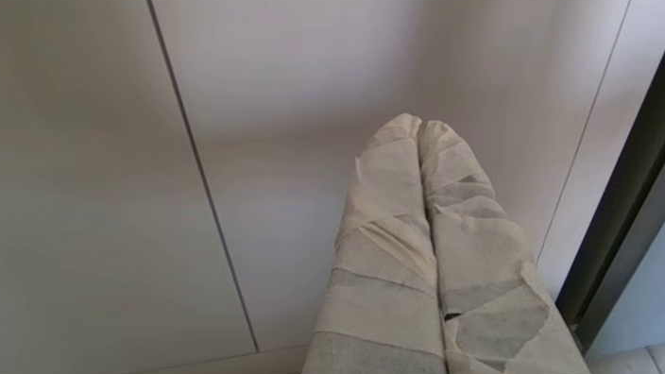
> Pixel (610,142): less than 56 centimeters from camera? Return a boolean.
False
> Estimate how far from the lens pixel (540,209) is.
85.9 centimeters.
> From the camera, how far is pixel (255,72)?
Depth: 58.8 centimeters.
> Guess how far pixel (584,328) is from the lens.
Somewhere near 106.8 centimeters.
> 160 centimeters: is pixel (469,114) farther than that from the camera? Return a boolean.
False
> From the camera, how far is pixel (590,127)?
Estimated at 74.4 centimeters.
